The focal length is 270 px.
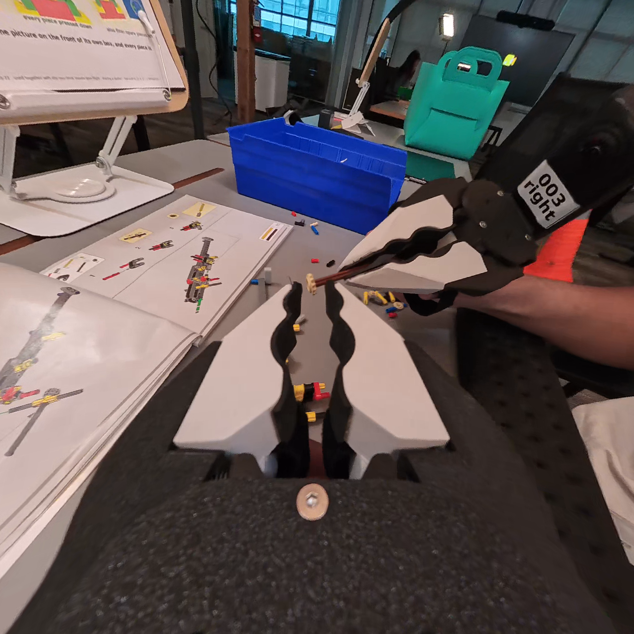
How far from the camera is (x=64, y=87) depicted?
277 millimetres

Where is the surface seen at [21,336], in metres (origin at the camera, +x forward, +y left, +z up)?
(0.209, 0.232, -0.015)

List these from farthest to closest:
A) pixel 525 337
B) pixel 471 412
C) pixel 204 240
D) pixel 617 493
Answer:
1. pixel 204 240
2. pixel 525 337
3. pixel 617 493
4. pixel 471 412

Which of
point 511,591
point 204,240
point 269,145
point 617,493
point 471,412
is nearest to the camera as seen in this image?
point 511,591

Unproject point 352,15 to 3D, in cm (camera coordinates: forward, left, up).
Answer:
(487.1, -65.6, 551.7)

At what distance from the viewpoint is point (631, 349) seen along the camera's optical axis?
0.952 ft

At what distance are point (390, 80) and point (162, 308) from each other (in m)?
4.797

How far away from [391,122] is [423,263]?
2.896 meters

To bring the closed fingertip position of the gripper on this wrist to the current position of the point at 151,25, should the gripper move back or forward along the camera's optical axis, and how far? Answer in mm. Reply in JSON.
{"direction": "forward", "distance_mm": 204}

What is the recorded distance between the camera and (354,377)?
8.1 cm

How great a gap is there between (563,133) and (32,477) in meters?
1.480

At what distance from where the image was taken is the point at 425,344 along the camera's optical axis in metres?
0.301

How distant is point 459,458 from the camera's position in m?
0.061

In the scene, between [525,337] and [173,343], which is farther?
[525,337]

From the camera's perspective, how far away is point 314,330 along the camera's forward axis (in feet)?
0.943

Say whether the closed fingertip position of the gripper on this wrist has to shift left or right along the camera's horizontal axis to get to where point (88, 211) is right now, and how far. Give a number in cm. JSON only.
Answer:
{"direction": "left", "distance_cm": 31.8}

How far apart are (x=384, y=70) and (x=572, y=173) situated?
15.272ft

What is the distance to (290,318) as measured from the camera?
0.349ft

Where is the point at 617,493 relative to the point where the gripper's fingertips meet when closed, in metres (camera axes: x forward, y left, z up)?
(0.063, -0.243, -0.157)

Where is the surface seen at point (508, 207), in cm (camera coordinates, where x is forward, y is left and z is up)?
(20.3, -14.6, 8.3)

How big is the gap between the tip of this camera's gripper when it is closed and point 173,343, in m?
0.151

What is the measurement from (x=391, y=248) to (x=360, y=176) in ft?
0.931

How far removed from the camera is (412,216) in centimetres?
17.8

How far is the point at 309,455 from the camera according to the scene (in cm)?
19.6

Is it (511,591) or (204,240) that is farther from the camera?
(204,240)

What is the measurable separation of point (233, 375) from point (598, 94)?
1.450 metres

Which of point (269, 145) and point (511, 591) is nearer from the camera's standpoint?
point (511, 591)
